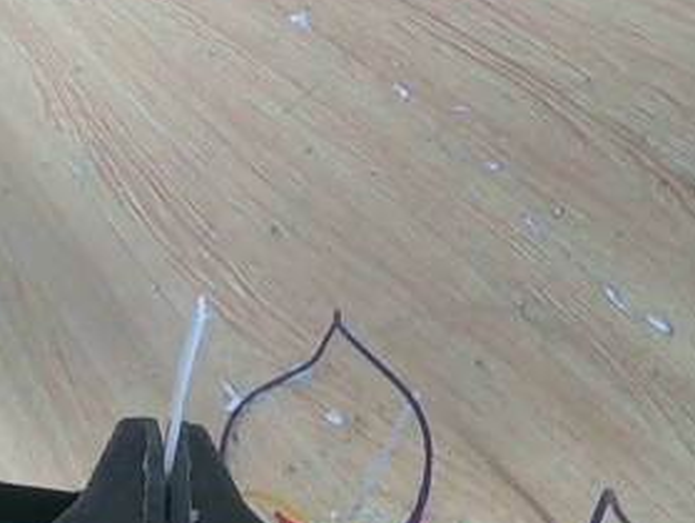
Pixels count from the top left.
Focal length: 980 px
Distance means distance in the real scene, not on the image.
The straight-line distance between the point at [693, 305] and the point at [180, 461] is 21.6 cm.
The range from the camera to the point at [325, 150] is 38.9 cm.
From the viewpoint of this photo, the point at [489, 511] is 30.9 cm away.
